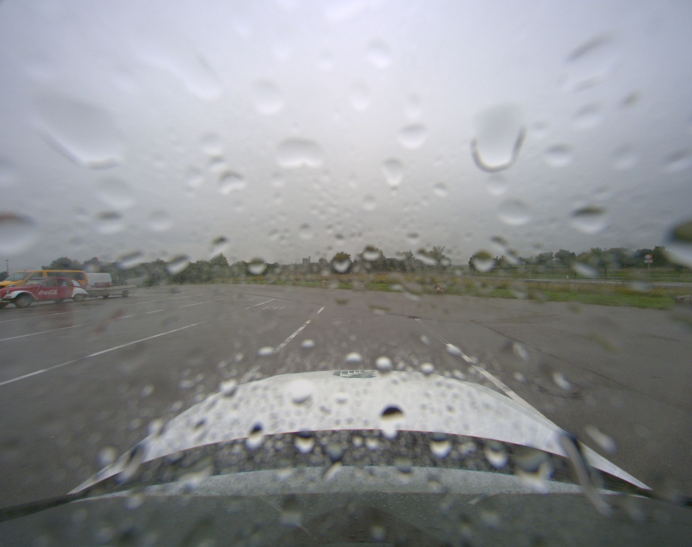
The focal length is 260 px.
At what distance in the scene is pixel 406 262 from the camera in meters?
79.6

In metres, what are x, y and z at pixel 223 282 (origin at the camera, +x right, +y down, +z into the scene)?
(-22.85, 1.96, 46.42)

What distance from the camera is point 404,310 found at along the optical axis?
33.9ft

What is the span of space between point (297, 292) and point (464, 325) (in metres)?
15.0

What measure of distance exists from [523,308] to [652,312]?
10.4 feet

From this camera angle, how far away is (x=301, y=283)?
2794cm

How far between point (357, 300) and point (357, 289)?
21.0 feet

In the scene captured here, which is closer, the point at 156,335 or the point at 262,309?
the point at 156,335

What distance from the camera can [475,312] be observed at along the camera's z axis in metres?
9.12

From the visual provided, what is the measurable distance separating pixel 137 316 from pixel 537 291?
16.7 meters

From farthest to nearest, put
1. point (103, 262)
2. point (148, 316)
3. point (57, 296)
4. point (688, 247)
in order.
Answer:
point (688, 247) > point (103, 262) > point (57, 296) > point (148, 316)

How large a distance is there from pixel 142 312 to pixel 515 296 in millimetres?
16646

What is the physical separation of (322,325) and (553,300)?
10.1 metres

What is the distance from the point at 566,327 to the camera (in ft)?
21.4

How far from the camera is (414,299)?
12892mm

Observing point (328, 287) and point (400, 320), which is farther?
point (328, 287)

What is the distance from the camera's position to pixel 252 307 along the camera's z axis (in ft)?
39.6

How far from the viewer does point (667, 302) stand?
8.96m

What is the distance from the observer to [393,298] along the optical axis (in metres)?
13.9

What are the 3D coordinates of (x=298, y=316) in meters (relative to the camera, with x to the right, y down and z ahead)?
(-1.92, 1.60, 9.50)

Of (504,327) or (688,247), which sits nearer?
(504,327)

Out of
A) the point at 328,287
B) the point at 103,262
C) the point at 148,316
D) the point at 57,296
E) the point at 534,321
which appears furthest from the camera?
the point at 103,262

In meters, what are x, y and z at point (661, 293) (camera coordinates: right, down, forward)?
(12.36, 0.86, 10.30)
